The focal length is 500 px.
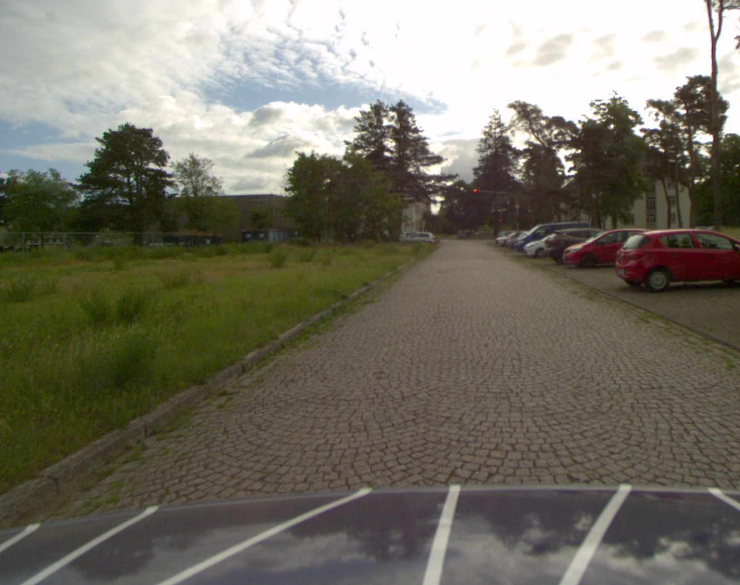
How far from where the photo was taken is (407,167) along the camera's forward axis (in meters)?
68.9

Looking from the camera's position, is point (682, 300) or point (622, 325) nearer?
point (622, 325)

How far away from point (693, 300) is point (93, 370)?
11.3 metres

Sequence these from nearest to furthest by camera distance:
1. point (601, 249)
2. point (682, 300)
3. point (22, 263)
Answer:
point (682, 300) → point (601, 249) → point (22, 263)

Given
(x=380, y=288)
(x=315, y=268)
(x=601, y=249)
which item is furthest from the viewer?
(x=315, y=268)

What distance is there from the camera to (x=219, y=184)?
3212 inches

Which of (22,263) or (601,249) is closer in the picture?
(601,249)

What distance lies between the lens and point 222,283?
1763cm

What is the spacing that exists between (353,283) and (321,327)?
5.44 meters

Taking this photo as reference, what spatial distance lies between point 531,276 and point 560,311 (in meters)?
7.92

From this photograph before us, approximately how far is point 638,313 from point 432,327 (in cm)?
430

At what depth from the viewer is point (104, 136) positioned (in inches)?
3242

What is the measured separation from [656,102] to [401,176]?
133 feet

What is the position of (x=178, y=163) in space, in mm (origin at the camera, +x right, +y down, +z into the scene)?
(-28960, -20437, 83700)

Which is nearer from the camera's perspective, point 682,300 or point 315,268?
point 682,300

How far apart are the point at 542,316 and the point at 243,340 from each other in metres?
5.22

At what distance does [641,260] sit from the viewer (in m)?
10.9

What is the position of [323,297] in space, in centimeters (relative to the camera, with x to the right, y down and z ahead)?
(-94, 8, 1211)

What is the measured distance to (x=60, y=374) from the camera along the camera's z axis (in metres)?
5.39

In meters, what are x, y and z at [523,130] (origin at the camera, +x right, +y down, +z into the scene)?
(21.20, -21.97, 64.36)

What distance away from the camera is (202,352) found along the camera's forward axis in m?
6.85

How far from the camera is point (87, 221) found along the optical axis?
76.0 m

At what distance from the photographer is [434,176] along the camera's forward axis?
73887 millimetres
